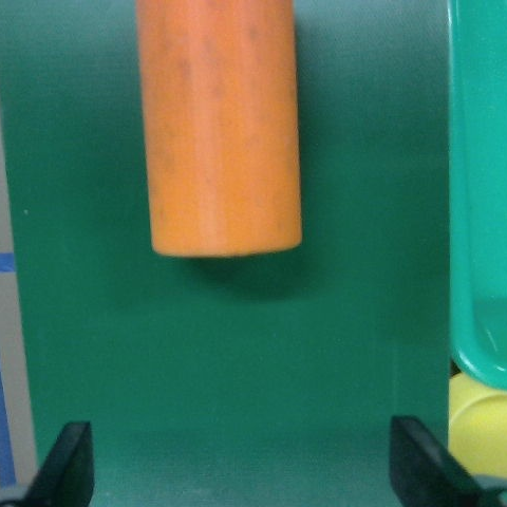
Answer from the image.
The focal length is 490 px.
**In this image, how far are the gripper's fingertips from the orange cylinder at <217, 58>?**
11 cm

